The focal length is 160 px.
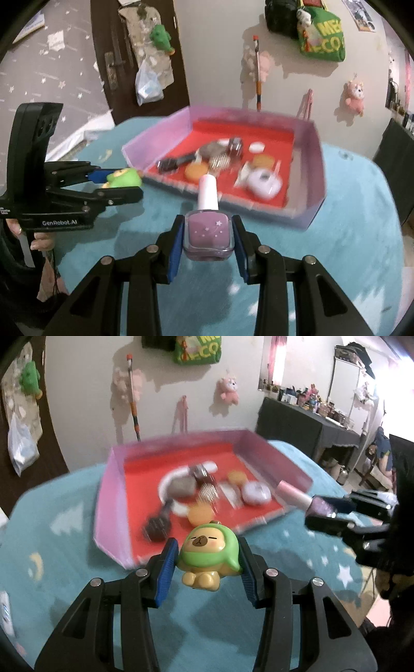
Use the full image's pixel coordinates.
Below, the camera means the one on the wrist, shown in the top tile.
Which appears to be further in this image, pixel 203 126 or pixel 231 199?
pixel 203 126

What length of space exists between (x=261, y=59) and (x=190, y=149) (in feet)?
3.157

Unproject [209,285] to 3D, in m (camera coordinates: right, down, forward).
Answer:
(0.003, 0.114, 0.141)

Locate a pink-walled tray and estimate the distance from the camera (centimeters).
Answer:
[314, 186], 18.8 centimeters

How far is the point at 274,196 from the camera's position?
0.709 ft

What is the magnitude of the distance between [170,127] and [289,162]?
0.270m

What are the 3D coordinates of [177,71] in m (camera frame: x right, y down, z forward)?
(-0.253, -0.924, 1.120)

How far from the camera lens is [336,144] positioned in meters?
0.945

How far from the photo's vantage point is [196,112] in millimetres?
384

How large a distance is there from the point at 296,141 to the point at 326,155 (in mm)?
80

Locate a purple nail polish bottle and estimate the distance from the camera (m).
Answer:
(208, 232), 0.104 m

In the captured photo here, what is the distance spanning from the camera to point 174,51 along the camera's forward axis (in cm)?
99.1

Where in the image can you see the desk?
(349, 245)

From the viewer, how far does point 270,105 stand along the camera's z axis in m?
1.072

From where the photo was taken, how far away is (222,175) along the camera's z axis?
0.886 feet

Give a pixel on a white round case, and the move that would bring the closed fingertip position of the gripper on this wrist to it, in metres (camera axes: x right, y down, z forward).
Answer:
(263, 183), offset (0.076, -0.031, 0.078)

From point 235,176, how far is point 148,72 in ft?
3.136

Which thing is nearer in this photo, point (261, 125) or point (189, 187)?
point (189, 187)

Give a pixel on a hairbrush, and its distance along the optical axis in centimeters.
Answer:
(172, 163), 27.4 centimeters

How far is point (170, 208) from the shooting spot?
0.230m

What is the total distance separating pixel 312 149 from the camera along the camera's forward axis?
238 mm

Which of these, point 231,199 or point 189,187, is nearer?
point 231,199
